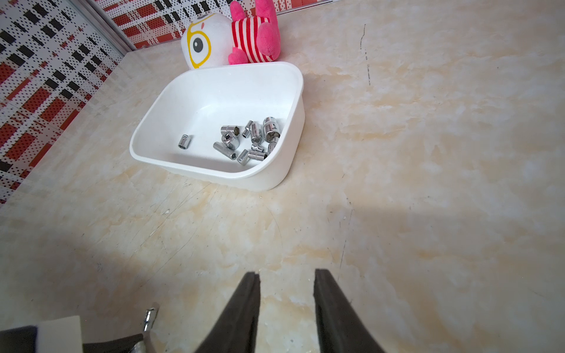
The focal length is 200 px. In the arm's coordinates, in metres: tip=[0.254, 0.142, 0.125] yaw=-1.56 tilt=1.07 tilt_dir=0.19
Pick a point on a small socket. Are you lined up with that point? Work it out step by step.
Small socket: at (220, 147)
Where the gripper would land if lowered straight down: (320, 299)
Offset right in the picture: about -0.136 m
Offset up in the picture: about 0.189 m
Picture right, in the arm's axes = (cos(yaw), sin(yaw)) = (cos(-1.56), sin(-1.56)) = (0.011, -1.000)
Picture up, in the arm's axes = (-sin(yaw), cos(yaw)) = (1.000, 0.011)
Move = offset right * picture right + offset up * picture up = -0.136 * (0.011, -1.000) + 0.189 * (1.000, 0.011) = (0.188, 0.138) m
Target = tip + move = (0.254, 0.142) + (0.188, 0.138) = (0.442, 0.280) m
Distance to move = sqrt(0.188^2 + 0.138^2) = 0.233 m
Lined up (within 0.02 m)? 0.233 >= 0.02, so no
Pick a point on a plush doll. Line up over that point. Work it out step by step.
Plush doll: at (218, 42)
Where the gripper would land if lowered straight down: (320, 299)
Offset right in the picture: about -0.135 m
Offset up in the picture: about 0.361 m
Picture right, in the arm's axes = (cos(yaw), sin(yaw)) = (cos(-1.56), sin(-1.56)) = (0.011, -1.000)
Picture up, in the arm's axes = (-sin(yaw), cos(yaw)) = (1.000, 0.011)
Move = offset right * picture right + offset up * picture up = -0.135 * (0.011, -1.000) + 0.361 * (1.000, 0.011) = (0.360, 0.139) m
Target = tip + move = (0.254, 0.142) + (0.360, 0.139) = (0.614, 0.281) m
Distance to move = sqrt(0.360^2 + 0.139^2) = 0.386 m
Already lined up (within 0.02 m)? 0.386 >= 0.02, so no
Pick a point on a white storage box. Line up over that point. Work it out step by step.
White storage box: at (232, 94)
Where the gripper would land if lowered straight down: (320, 299)
Offset right in the picture: about -0.118 m
Offset up in the picture: about 0.276 m
Picture right, in the arm's axes = (cos(yaw), sin(yaw)) = (cos(-1.56), sin(-1.56)) = (0.011, -1.000)
Picture up, in the arm's axes = (-sin(yaw), cos(yaw)) = (1.000, 0.011)
Move = offset right * picture right + offset up * picture up = -0.118 * (0.011, -1.000) + 0.276 * (1.000, 0.011) = (0.275, 0.121) m
Target = tip + move = (0.254, 0.142) + (0.275, 0.121) = (0.529, 0.263) m
Distance to move = sqrt(0.275^2 + 0.121^2) = 0.300 m
Already lined up (within 0.02 m)? 0.300 >= 0.02, so no
